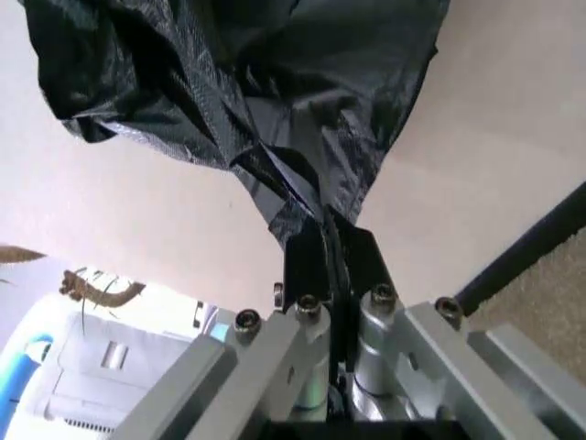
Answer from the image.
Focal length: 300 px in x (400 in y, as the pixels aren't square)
- estimated depth of pixel (413, 247): 0.50 m
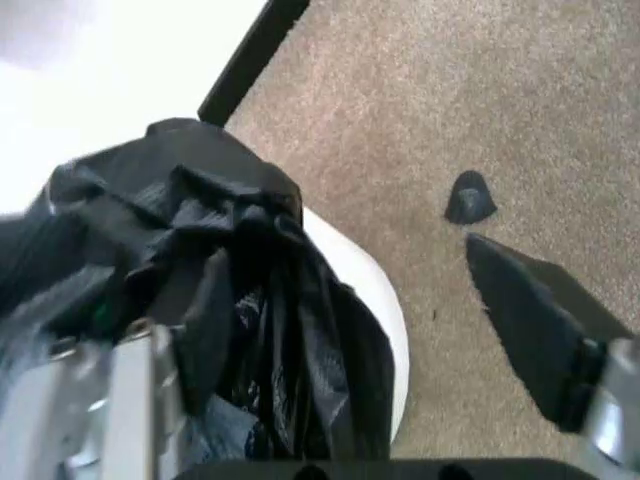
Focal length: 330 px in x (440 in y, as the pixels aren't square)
- estimated depth of pixel (346, 170): 0.42 m
